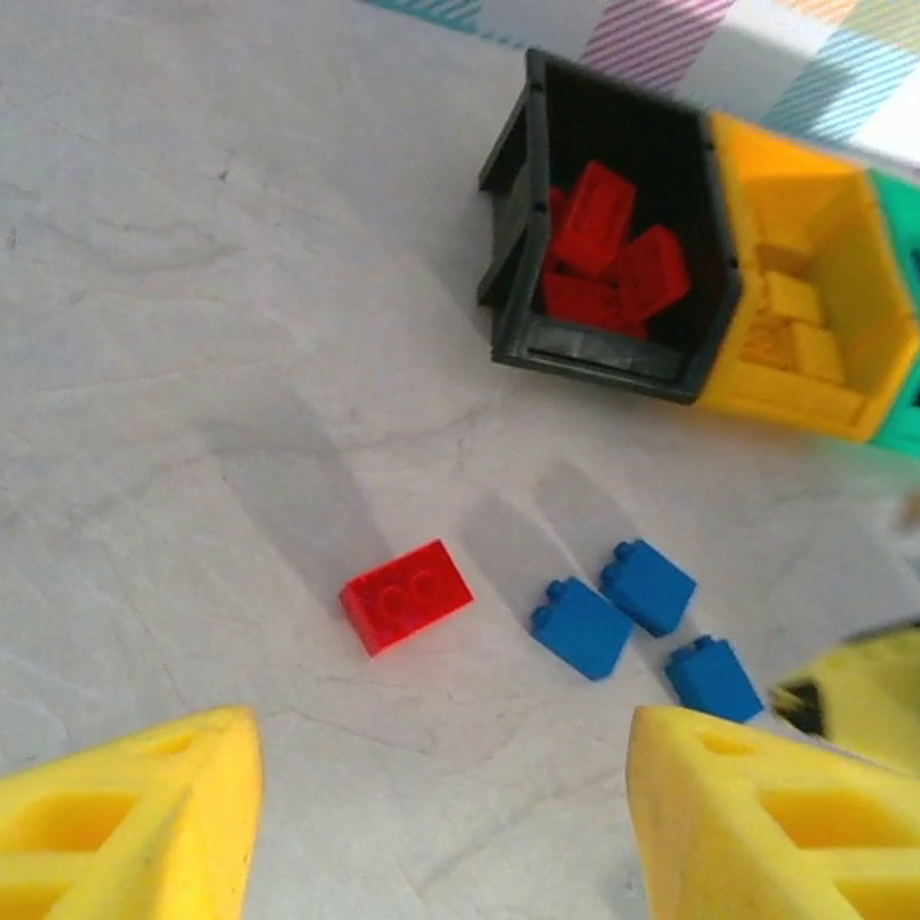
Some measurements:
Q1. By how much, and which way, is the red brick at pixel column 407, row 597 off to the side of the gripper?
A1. Left 0.014 meters

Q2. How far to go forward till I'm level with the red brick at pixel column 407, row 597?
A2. 0.192 meters

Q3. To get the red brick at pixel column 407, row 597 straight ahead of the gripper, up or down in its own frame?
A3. Down

